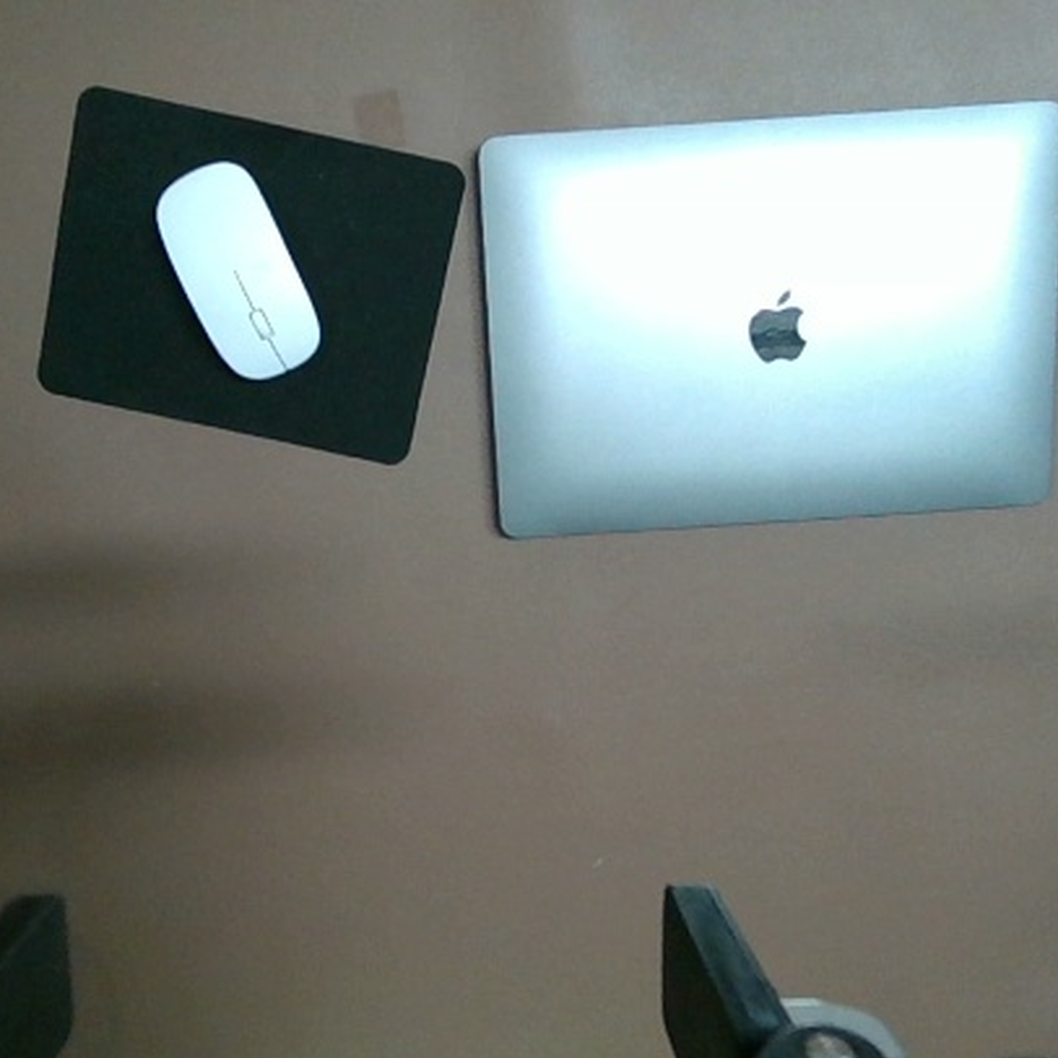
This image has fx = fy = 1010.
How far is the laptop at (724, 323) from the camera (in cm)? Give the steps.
True size ≈ 30.2 cm
Opposite edges: (490, 338), (1056, 302)
Apparent size = √((1056 - 490)² + (338 - 302)²) = 567 px
Depth = focal length × true size / apparent size = 1010 × 30.2 / 567 = 53.8 cm
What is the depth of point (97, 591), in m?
0.57
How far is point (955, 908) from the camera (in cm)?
60.2
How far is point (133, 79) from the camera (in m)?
0.52
